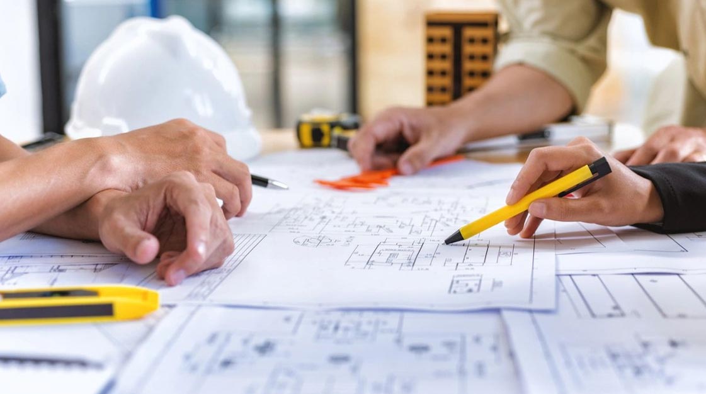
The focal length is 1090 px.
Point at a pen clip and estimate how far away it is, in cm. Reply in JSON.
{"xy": [596, 172], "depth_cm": 91.6}
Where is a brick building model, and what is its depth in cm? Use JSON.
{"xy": [458, 53], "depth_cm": 171.5}
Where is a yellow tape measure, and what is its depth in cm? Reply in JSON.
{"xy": [326, 129], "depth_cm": 152.0}
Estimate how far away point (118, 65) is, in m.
1.253
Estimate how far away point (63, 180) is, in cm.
92.9
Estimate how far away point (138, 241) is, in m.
0.849
